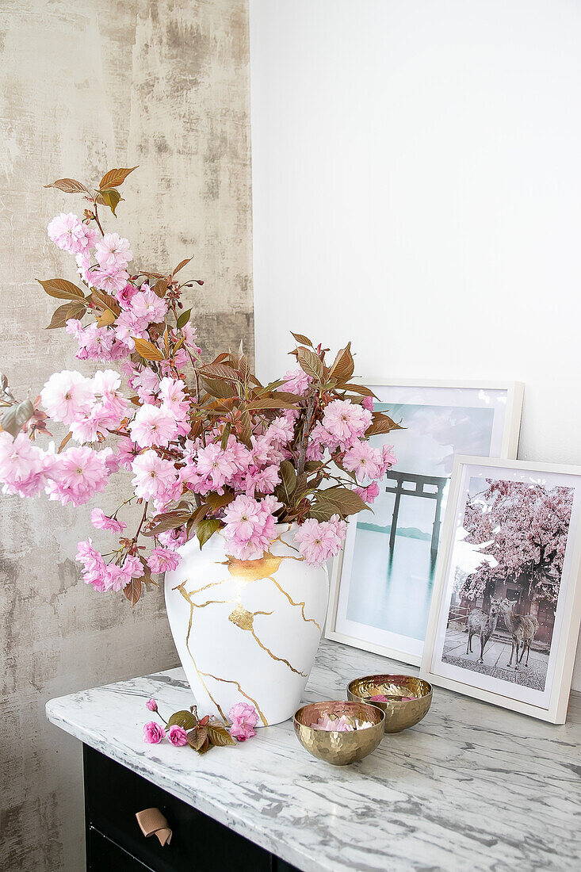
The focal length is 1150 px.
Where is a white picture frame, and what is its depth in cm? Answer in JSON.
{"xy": [345, 557], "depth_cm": 177.5}
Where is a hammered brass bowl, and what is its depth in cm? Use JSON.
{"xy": [336, 739], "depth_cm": 130.4}
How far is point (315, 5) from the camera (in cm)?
183.2
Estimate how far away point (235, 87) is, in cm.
196.0
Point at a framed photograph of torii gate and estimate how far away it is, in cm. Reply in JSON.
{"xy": [414, 508], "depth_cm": 167.9}
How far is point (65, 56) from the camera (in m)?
1.731
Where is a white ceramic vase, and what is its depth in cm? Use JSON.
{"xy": [247, 625], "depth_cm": 140.8}
